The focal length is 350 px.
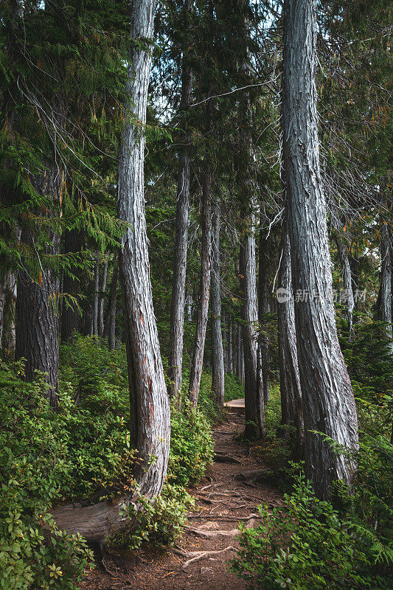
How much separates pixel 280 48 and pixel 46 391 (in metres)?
7.07

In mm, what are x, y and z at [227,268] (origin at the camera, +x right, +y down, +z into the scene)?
(1596, -1349, 18031)

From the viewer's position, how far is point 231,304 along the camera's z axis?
1997 centimetres

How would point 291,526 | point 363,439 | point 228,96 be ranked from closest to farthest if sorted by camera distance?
point 291,526 → point 363,439 → point 228,96

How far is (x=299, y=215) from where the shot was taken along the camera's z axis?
4.62m

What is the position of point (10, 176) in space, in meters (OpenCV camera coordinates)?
(-2.18, -1.39, 4.11)

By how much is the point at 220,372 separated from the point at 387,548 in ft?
44.1

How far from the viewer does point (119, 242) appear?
4863 mm

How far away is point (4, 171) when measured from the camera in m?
3.99

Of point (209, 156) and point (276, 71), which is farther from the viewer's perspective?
point (209, 156)

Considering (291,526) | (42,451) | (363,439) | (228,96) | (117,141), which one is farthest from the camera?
(228,96)

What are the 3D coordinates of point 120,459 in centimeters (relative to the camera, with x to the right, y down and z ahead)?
(-93, 200, 426)

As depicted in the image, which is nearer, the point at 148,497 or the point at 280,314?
the point at 148,497

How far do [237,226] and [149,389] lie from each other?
6.15 m

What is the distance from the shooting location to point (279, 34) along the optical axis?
20.2 feet

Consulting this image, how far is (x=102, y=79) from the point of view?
14.8 feet

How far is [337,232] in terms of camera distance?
21.6 feet

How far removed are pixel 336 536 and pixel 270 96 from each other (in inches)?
324

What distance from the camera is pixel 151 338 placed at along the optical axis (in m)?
4.80

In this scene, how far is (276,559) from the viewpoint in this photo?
2.67 metres

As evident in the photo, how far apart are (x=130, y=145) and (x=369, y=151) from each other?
5190 millimetres

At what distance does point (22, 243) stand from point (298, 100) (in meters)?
4.11

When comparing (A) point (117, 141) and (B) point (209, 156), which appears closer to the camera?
(A) point (117, 141)
